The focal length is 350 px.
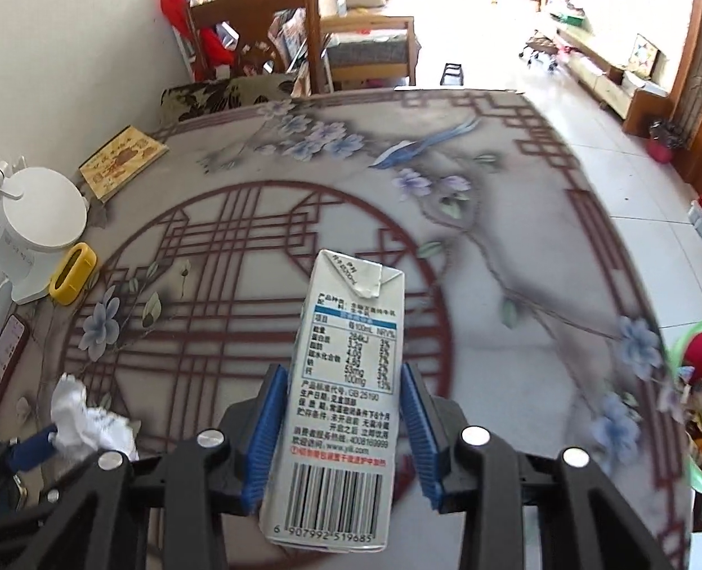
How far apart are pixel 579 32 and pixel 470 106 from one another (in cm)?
321.8

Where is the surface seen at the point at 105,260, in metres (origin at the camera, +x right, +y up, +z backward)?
(-0.333, 0.034, -0.385)

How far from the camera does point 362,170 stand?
0.411 metres

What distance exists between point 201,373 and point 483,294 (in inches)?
10.44

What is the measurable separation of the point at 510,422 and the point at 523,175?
0.993 ft

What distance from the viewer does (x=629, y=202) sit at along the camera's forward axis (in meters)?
1.334

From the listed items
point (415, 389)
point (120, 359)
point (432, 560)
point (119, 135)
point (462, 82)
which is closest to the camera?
point (415, 389)

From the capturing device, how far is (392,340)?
13.0cm

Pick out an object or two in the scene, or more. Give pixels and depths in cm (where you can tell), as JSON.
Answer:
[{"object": "wooden chair", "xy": [312, 39], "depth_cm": 72.7}, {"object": "white desk lamp", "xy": [31, 219]}, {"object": "phone", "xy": [0, 365]}, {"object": "book", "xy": [124, 162], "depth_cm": 51.4}, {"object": "yellow gadget", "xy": [73, 275], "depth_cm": 34.5}]

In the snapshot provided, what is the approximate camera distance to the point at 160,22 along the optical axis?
0.710 m

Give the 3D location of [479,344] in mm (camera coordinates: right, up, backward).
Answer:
(108, -50, -274)

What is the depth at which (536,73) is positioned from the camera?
7.298ft

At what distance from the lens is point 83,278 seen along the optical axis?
362mm

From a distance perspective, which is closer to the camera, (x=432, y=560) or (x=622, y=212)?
(x=432, y=560)

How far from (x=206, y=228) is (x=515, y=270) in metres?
0.347

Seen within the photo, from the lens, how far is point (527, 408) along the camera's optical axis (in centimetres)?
23.8

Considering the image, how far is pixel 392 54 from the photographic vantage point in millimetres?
1719

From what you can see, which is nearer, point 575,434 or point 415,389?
point 415,389
